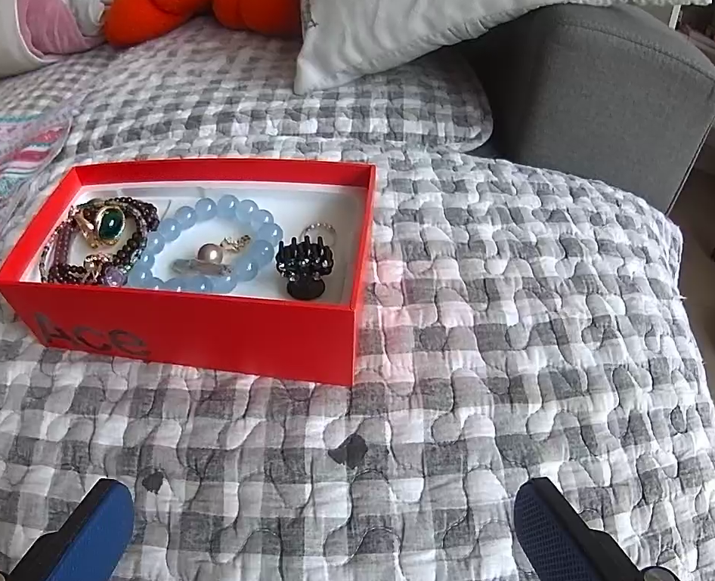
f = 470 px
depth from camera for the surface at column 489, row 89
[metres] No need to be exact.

0.44 metres.

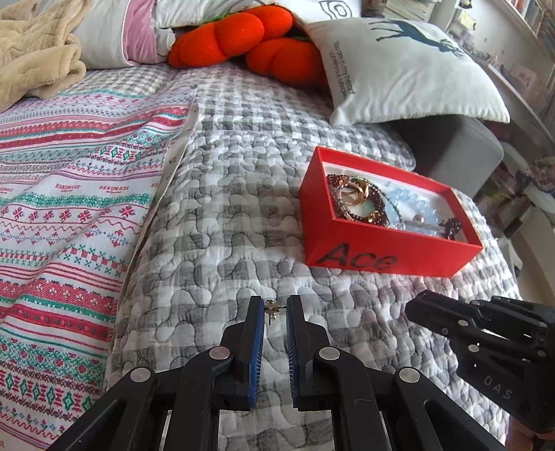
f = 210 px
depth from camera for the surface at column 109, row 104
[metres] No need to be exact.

0.37 metres.

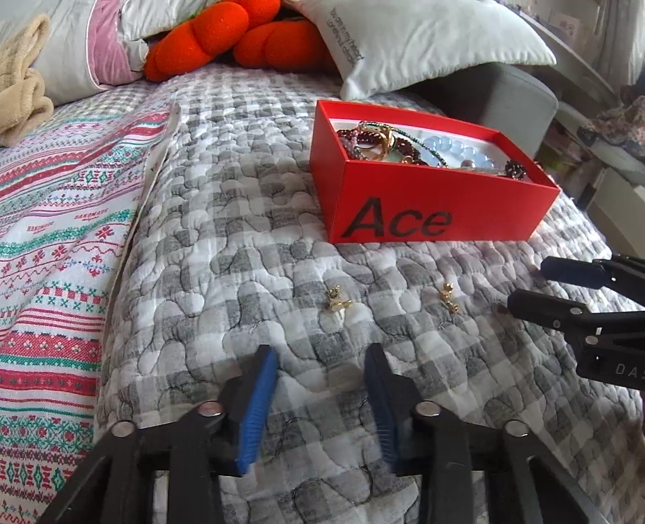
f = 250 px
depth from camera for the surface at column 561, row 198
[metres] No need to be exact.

0.30 metres.

